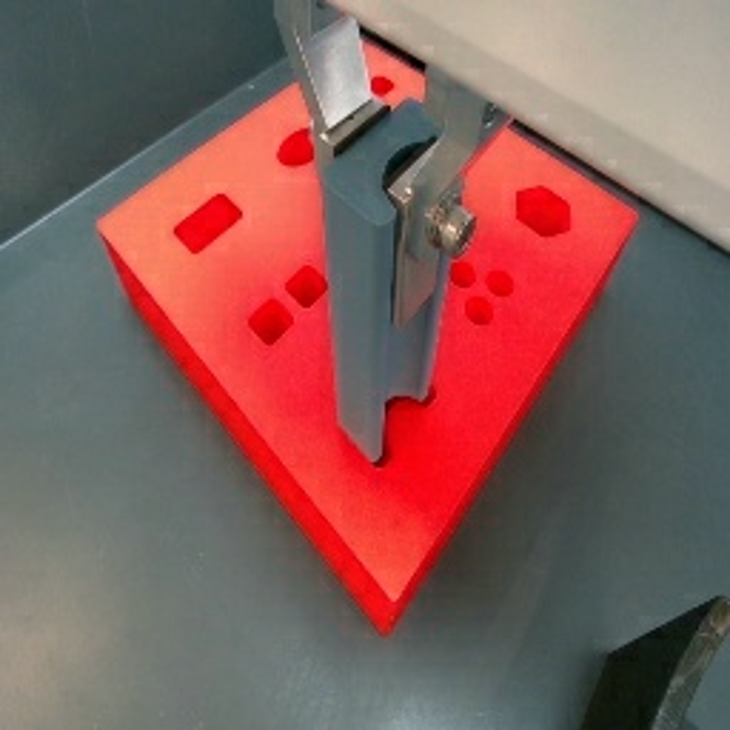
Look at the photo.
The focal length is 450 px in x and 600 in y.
Which has the lower depth value, the surface at (426, 126) or the surface at (98, 528)? The surface at (426, 126), I think.
In terms of depth, which comes first from the camera: the surface at (469, 611) or the surface at (198, 138)? The nearer one is the surface at (469, 611).
Which object lies further away from the lens, the surface at (560, 528) or the surface at (680, 389)? I'd go with the surface at (680, 389).
Camera-to-surface at (24, 357) range? Roughly 27.1 centimeters.
